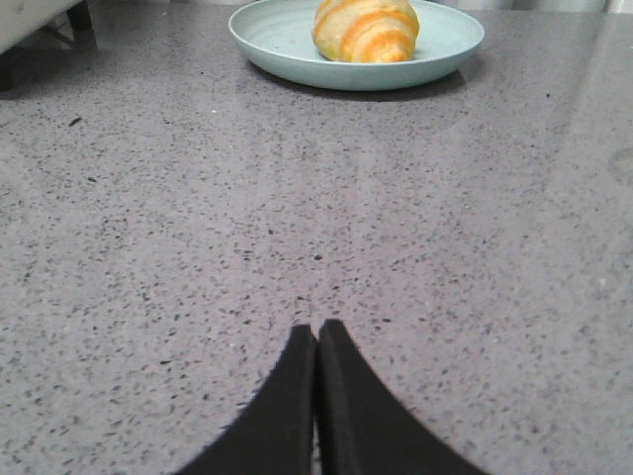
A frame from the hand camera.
Checking: how far is point 486,361 from my camera right now? Roughly is fine. 17 centimetres
depth check: the bread seen at 366,28 vs the plate seen at 276,34, which is farther the plate
Distance of point 391,69 from the lens? Roughly is fine. 32 centimetres
what's the real distance the plate seen at 276,34 to point 486,361
Roughly is fine. 37 centimetres
What's the spatial distance between the bread seen at 366,28 and point 406,456? Roughly is fine. 34 centimetres
In this picture, how far from the camera is point 244,229? Roughly is fine. 22 centimetres
does point 406,456 sit further than 3 centimetres away from the lens
(yes/no) yes
